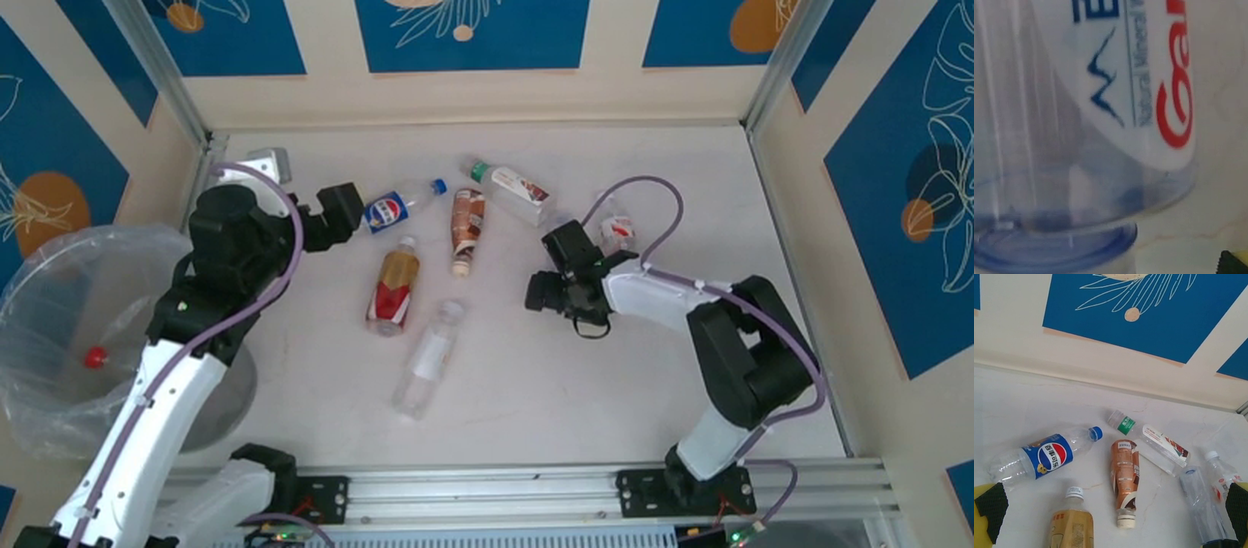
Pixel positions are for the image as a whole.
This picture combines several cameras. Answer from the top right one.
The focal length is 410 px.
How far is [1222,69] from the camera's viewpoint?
0.323ft

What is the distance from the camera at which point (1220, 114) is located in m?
0.10

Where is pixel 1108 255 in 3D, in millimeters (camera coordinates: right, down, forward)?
(-1, 20, 69)

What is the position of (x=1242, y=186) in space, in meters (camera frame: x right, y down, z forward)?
(0.031, 0.012, 0.103)

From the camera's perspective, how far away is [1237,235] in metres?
0.10

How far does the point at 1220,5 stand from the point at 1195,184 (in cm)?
4.2

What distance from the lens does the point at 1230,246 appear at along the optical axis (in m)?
0.10

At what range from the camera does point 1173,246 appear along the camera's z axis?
10.6 cm

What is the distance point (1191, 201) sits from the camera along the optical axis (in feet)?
0.34

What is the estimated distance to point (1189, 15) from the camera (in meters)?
0.10

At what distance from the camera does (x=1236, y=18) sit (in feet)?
0.32
